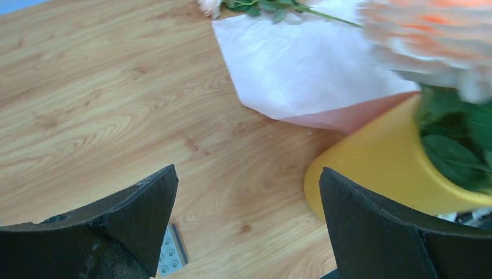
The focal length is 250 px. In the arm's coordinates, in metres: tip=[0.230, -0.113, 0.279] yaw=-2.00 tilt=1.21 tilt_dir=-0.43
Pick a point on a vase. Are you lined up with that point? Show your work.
Vase: pixel (378, 157)
Where the gripper would land if lowered straight down: (246, 205)
Gap right in the image ≈ 0.104 m
Gap up in the image ≈ 0.021 m
Image right, in the arm's axes = (cos(yaw), sin(yaw)) = (cos(-2.00), sin(-2.00)) = (-0.416, -0.909)
Image up, in the arm's axes = (-sin(yaw), cos(yaw)) = (0.909, -0.416)
Move = gap right × image right + gap up × image up = 0.104 × (-0.416, -0.909) + 0.021 × (0.909, -0.416) = (-0.024, -0.103) m
New position = tip + move = (0.230, -0.113) + (-0.024, -0.103) = (0.206, -0.216) m
Distance to move = √((-0.024)² + (-0.103)²) = 0.106 m
Lined up (within 0.02 m)? 0.106 ≥ 0.02, so no
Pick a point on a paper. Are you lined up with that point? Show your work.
Paper: pixel (304, 72)
Where the gripper would land if lowered straight down: (246, 205)
Gap right in the image ≈ 0.108 m
Gap up in the image ≈ 0.250 m
Image right, in the arm's axes = (cos(yaw), sin(yaw)) = (cos(-2.00), sin(-2.00)) = (-0.416, -0.909)
Image up, in the arm's axes = (-sin(yaw), cos(yaw)) = (0.909, -0.416)
Move = gap right × image right + gap up × image up = 0.108 × (-0.416, -0.909) + 0.250 × (0.909, -0.416) = (0.182, -0.202) m
New position = tip + move = (0.230, -0.113) + (0.182, -0.202) = (0.412, -0.315) m
Distance to move = √(0.182² + (-0.202)²) = 0.272 m
Lined up (within 0.02 m)? 0.272 ≥ 0.02, so no
